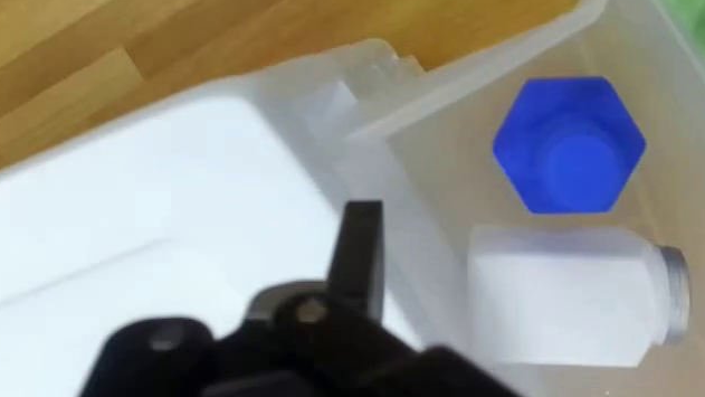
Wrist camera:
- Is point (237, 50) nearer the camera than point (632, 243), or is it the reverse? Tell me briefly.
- Going with point (632, 243).
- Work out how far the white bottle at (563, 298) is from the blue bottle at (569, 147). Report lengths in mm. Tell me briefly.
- Around 53mm, point to point.
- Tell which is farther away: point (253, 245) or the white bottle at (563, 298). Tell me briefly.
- The white bottle at (563, 298).
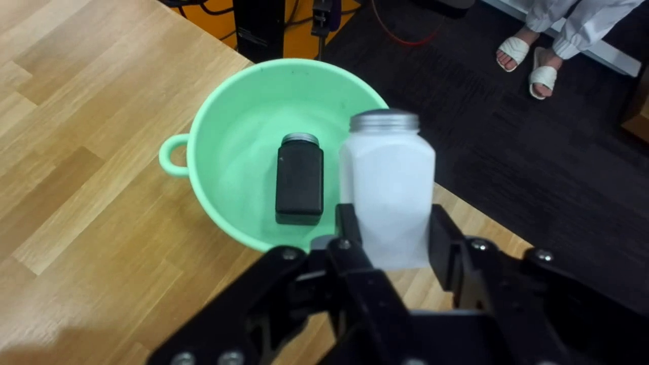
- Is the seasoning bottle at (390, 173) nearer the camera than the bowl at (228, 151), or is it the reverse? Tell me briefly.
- Going with the seasoning bottle.
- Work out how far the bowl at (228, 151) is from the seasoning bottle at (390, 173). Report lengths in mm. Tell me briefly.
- Around 192mm, point to point.
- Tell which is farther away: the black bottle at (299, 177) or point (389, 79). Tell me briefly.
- Point (389, 79).
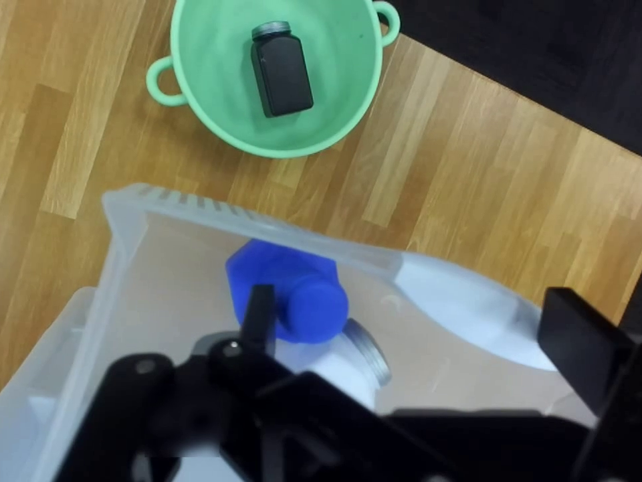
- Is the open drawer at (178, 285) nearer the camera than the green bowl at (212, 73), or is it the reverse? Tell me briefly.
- Going with the open drawer.
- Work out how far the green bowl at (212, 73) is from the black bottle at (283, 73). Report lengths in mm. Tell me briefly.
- Around 63mm, point to point.
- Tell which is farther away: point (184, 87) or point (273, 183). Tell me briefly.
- Point (273, 183).
